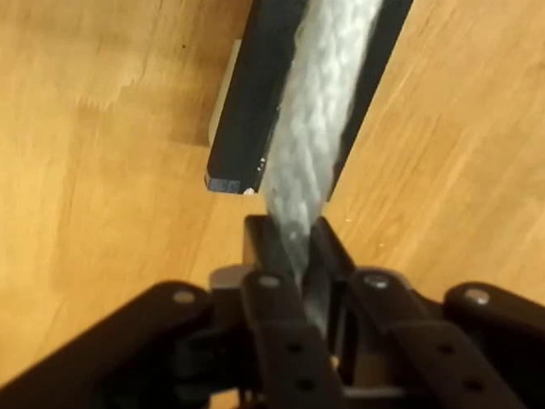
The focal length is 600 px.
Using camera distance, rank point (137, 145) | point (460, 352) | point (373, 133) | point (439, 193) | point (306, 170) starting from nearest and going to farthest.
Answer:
point (460, 352), point (306, 170), point (137, 145), point (373, 133), point (439, 193)

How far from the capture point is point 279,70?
0.27 metres

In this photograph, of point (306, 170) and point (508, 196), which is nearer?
point (306, 170)

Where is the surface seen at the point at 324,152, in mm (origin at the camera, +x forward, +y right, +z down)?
(151, 12, -13)

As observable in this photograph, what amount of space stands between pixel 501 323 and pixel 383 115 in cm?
26.4

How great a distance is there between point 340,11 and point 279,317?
71 mm

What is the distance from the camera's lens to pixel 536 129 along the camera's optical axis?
404 mm

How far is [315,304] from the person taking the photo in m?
0.15

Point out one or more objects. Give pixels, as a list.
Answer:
- rope (335, 52)

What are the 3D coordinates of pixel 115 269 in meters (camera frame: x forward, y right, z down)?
(0.389, -0.104, 0.043)

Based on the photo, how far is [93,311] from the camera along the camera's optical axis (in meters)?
0.41

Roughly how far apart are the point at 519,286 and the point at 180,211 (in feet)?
0.89

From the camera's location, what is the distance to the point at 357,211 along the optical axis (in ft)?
1.34

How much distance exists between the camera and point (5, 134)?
31.7cm

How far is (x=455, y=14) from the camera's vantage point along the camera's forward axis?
34.5cm

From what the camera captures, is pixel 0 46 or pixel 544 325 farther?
pixel 0 46

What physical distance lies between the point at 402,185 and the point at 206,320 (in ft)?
1.00

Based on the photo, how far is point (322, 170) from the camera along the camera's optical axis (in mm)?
153
